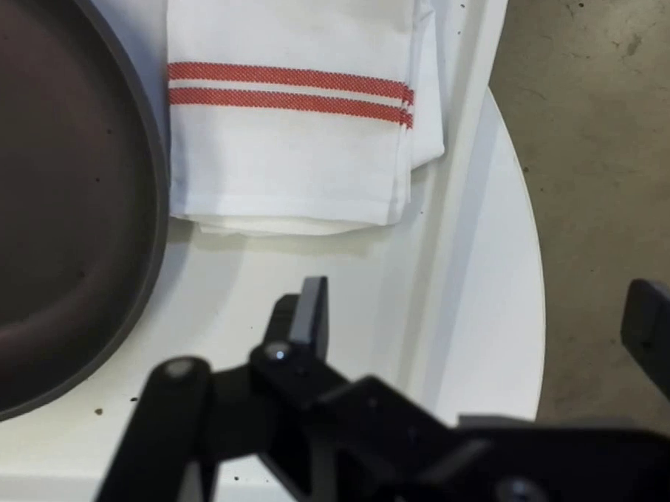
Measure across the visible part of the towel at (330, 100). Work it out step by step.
True size ~ 16.1 cm
Opposite edges: (170, 103), (438, 99)
Size in the image = sqrt((438 - 170)**2 + (103 - 99)**2) = 268 px
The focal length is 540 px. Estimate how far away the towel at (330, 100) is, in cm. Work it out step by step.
Depth = focal length * true size / size in the image = 540 * 16.1 / 268 = 32.4 cm
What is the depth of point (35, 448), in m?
0.41
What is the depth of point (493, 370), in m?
0.39
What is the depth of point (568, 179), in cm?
109.8
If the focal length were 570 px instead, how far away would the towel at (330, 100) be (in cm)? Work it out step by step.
Depth = focal length * true size / size in the image = 570 * 16.1 / 268 = 34.2 cm
